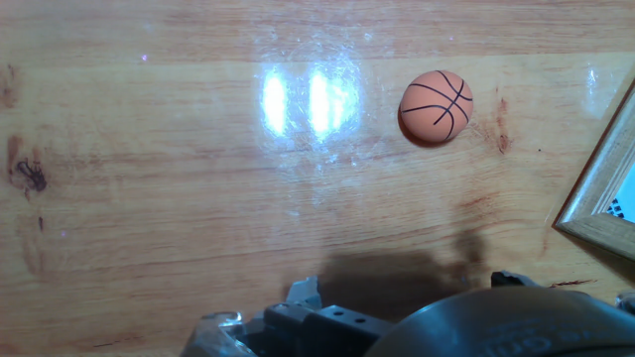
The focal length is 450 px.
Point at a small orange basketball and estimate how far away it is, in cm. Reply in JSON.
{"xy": [438, 105], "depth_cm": 36.5}
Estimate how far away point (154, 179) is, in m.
0.427
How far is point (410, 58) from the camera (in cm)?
42.2
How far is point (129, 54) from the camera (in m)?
0.423
